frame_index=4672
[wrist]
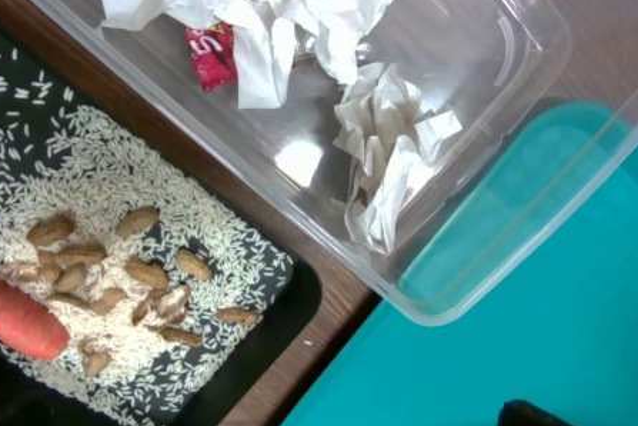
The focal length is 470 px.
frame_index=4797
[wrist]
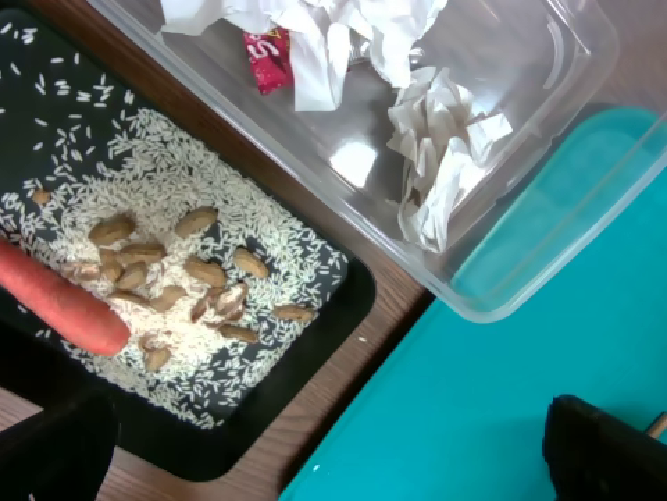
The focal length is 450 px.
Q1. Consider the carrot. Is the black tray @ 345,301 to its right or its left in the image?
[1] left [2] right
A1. 2

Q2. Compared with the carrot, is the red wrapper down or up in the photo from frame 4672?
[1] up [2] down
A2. 1

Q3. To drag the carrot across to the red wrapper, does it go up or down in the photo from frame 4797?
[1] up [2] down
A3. 1

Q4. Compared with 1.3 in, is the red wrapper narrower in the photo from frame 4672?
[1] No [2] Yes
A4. 2

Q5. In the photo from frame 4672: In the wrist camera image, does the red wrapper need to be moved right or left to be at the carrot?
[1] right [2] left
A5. 2

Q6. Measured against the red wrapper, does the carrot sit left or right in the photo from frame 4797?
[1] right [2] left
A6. 2

